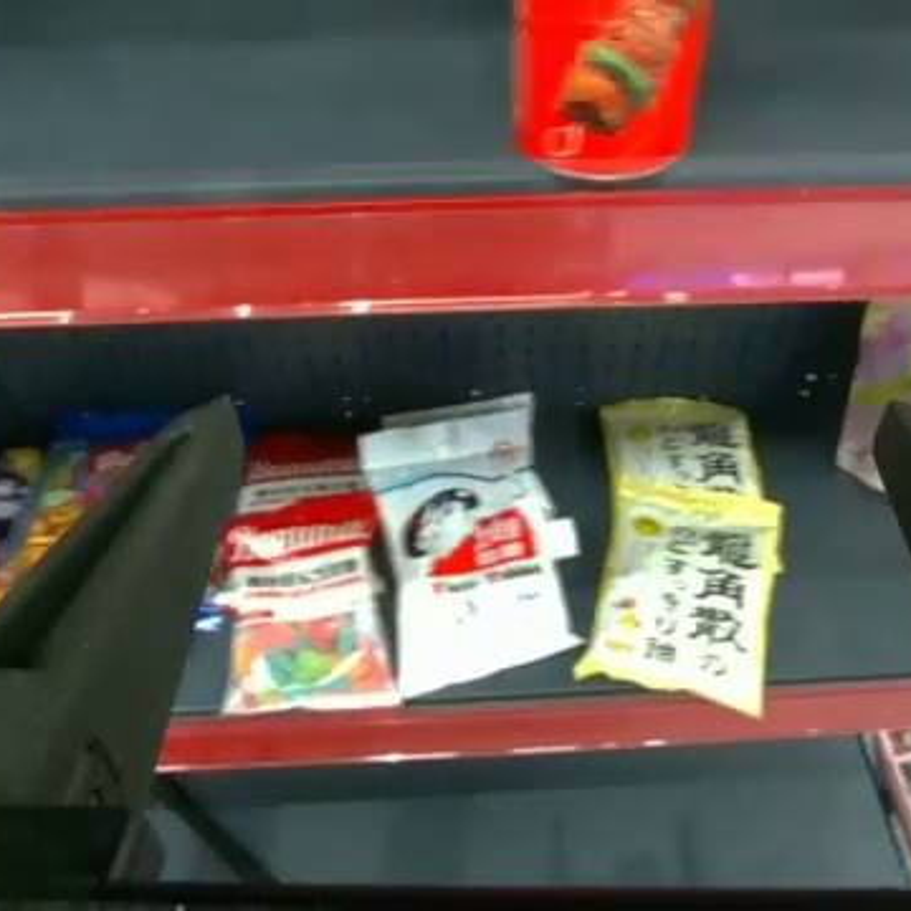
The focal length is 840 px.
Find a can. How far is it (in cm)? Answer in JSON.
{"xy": [608, 51], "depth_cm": 26.6}
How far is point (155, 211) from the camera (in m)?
0.29
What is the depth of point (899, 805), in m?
0.93
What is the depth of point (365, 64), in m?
0.38
